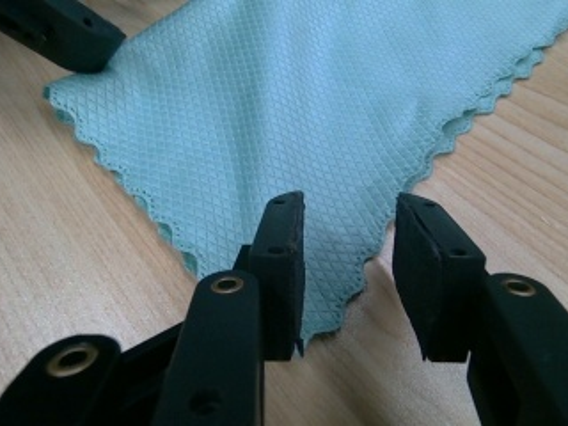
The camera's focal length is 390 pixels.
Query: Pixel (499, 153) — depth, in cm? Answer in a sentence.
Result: Along the camera's viewing axis, pixel (499, 153) is 13 centimetres out.
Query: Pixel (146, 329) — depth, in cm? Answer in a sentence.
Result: Along the camera's viewing axis, pixel (146, 329) is 11 centimetres out.
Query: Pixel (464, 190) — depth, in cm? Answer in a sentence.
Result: Along the camera's viewing axis, pixel (464, 190) is 13 centimetres out.
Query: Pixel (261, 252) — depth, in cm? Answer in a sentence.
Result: Along the camera's viewing axis, pixel (261, 252) is 7 centimetres out.
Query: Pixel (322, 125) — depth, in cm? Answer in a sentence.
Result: Along the camera's viewing axis, pixel (322, 125) is 14 centimetres out.
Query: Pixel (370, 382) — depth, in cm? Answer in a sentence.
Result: Along the camera's viewing axis, pixel (370, 382) is 10 centimetres out.
